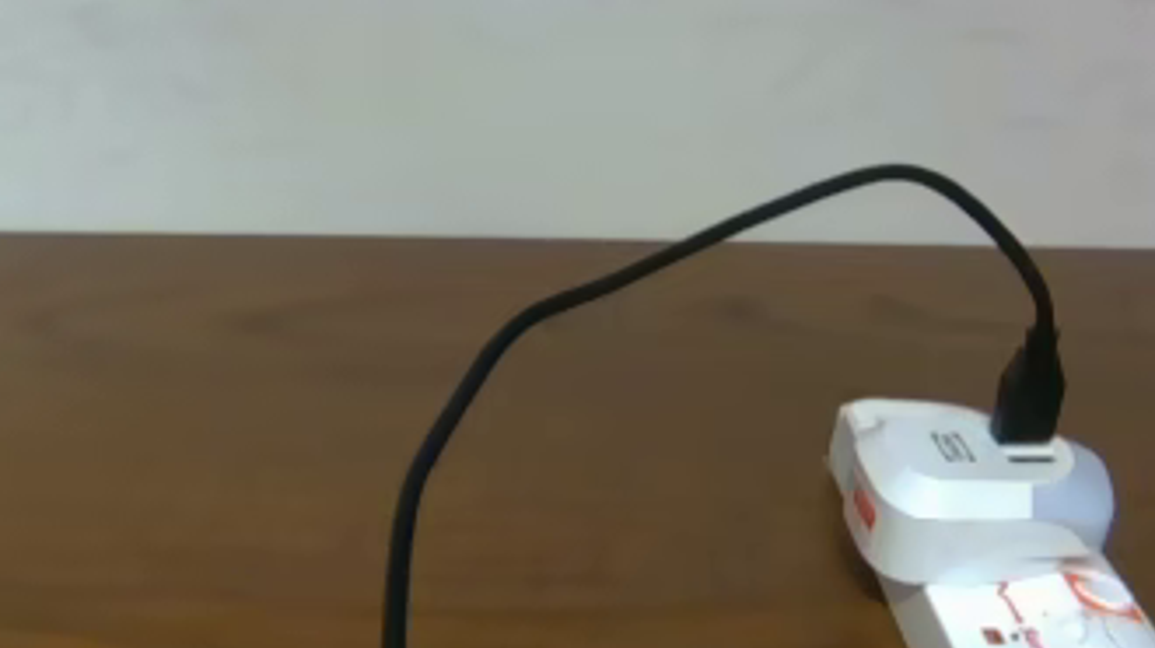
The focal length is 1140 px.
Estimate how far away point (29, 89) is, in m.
0.603
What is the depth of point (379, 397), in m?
0.480
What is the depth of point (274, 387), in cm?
48.8
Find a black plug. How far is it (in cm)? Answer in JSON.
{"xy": [1030, 397], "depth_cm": 32.7}
